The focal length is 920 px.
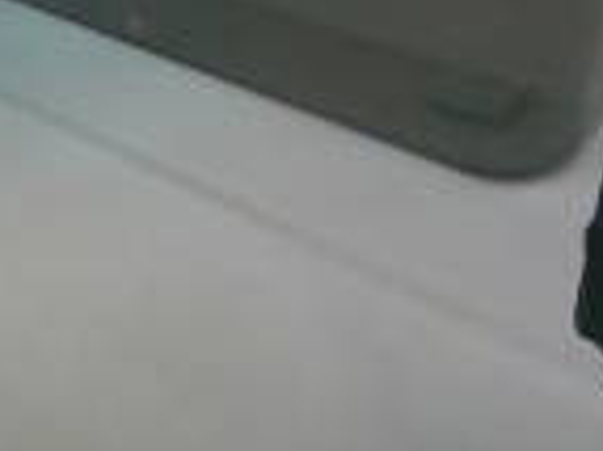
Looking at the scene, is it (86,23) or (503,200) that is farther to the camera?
(86,23)

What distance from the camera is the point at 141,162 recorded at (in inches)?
10.33

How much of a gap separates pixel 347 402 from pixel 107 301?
0.064 meters

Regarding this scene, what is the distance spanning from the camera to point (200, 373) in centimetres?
21.6

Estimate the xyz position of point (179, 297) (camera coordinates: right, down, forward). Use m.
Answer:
(-0.031, 0.018, 0.231)

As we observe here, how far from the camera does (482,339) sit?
0.222 m

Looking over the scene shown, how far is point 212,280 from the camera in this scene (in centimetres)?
23.4

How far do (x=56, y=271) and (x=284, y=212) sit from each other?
0.062 metres

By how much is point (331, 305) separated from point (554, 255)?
54 millimetres

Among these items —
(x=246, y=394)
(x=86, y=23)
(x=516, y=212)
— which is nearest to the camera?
(x=246, y=394)

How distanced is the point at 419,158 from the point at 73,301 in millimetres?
101

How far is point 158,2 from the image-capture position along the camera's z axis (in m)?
0.274

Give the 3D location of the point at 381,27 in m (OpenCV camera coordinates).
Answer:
(0.019, -0.050, 0.234)

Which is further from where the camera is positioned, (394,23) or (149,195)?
(149,195)

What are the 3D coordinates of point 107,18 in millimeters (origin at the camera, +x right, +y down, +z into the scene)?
(-64, -69, 296)

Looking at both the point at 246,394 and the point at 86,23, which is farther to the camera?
the point at 86,23

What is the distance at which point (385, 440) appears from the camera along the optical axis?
0.206 metres

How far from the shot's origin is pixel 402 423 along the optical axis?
20.8 centimetres

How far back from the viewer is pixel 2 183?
258 millimetres

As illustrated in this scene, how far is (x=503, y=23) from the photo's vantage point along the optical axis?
21.5 cm

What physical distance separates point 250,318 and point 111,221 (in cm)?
5.0

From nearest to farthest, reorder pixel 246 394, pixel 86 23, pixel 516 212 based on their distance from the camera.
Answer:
pixel 246 394 < pixel 516 212 < pixel 86 23

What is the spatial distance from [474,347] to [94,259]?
9.5cm
